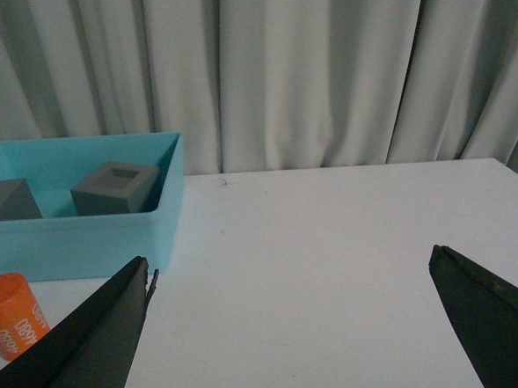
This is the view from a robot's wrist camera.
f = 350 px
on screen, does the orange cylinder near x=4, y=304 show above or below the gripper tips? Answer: below
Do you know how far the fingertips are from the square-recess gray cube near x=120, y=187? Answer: 0.435 meters
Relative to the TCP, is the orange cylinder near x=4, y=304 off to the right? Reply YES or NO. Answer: NO
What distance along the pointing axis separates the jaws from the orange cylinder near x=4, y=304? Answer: 0.148 meters
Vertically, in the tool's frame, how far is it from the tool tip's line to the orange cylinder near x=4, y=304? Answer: 0.195 meters down
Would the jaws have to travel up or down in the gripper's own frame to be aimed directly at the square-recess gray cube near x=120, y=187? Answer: down
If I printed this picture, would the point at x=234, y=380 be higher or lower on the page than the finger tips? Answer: lower
